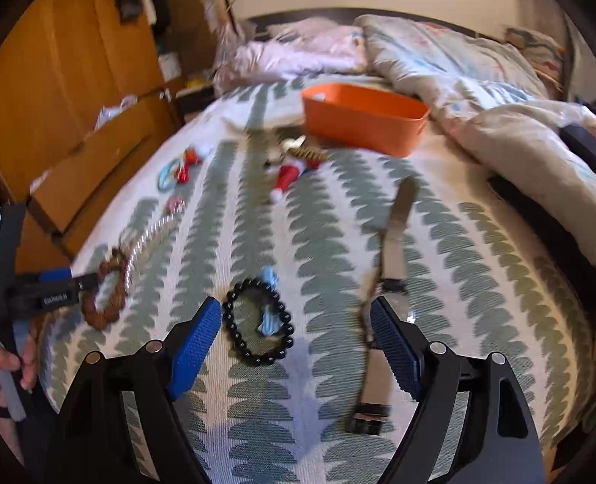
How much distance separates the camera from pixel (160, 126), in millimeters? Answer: 1286 millimeters from the camera.
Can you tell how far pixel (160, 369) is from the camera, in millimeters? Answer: It's 61 millimeters away.
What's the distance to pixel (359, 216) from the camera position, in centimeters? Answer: Maybe 21.8 centimeters.
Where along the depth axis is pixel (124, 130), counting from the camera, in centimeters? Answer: 81.4 centimeters or so.
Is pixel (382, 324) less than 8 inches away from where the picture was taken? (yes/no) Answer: yes
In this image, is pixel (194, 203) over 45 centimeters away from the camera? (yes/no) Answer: no
